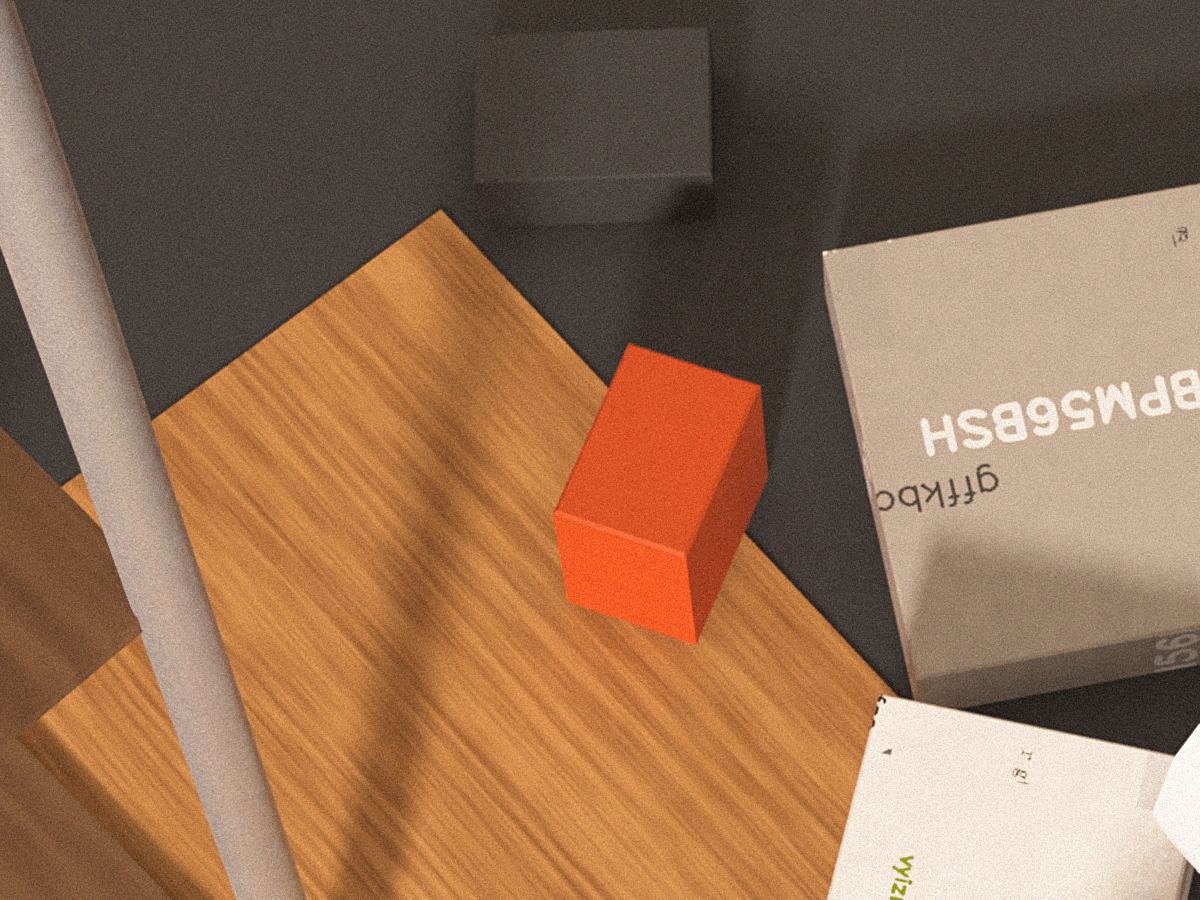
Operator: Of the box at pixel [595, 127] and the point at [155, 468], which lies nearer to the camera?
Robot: The point at [155, 468].
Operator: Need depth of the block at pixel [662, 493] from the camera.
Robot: 4.4ft.
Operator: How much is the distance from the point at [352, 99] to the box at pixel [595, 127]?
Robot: 0.3ft.
